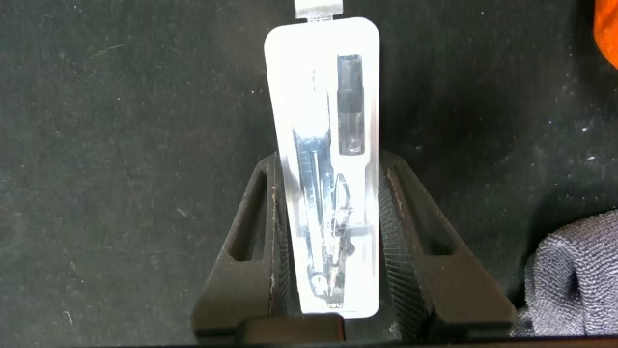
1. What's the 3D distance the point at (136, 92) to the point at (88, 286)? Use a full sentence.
The real-world distance between the point at (136, 92) and the point at (88, 286) is approximately 10.1 centimeters.
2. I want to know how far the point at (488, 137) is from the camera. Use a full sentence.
From the look of it, the point at (488, 137) is 11.4 centimeters from the camera.
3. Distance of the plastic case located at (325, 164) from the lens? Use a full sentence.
Along the camera's viewing axis, the plastic case located at (325, 164) is 10.7 centimeters out.
